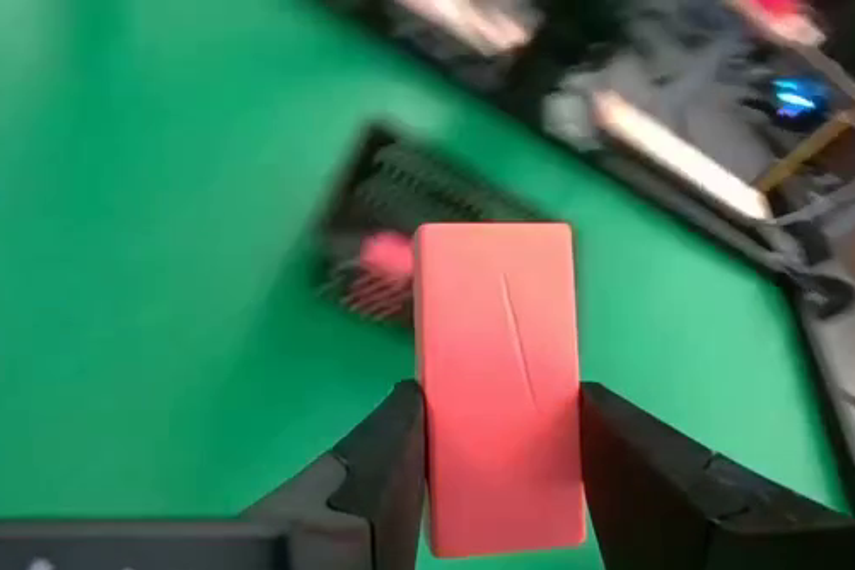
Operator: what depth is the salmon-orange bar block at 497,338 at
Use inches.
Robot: approx. 3.8 inches
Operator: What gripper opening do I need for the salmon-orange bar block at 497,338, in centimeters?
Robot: approx. 2.7 centimeters
